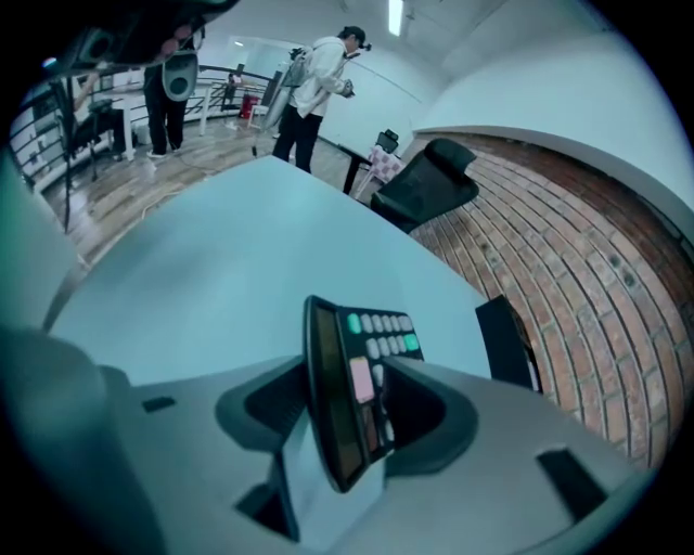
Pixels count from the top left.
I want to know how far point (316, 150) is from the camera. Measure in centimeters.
275.2 cm
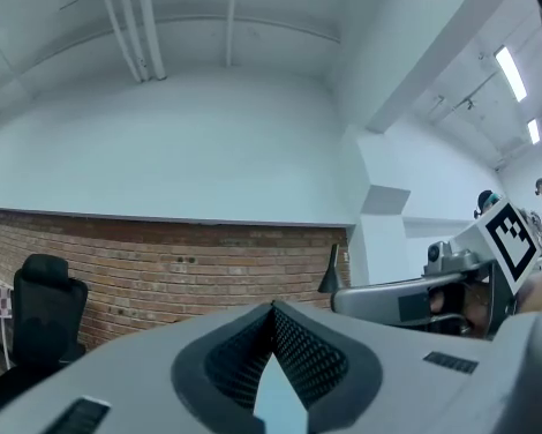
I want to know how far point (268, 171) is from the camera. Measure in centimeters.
110.2 cm
